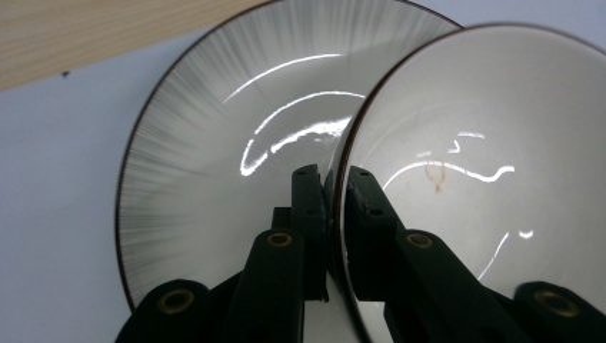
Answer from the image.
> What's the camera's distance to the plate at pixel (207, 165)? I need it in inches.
5.2 in
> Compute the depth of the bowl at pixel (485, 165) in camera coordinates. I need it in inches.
5.7 in
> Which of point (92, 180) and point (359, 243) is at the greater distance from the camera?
point (92, 180)
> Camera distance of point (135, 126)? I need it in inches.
4.4 in
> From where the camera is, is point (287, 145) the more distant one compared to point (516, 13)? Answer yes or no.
no
